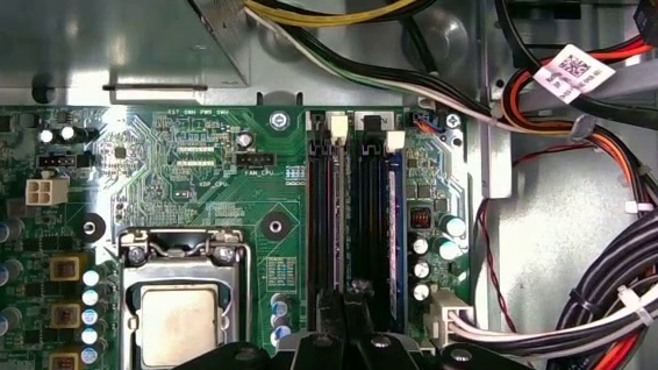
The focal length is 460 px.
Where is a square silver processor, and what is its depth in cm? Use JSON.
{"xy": [178, 314], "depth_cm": 17.9}
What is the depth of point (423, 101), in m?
0.193
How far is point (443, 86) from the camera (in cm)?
18.7
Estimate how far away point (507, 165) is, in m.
0.200
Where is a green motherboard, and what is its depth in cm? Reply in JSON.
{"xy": [47, 186], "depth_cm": 17.7}
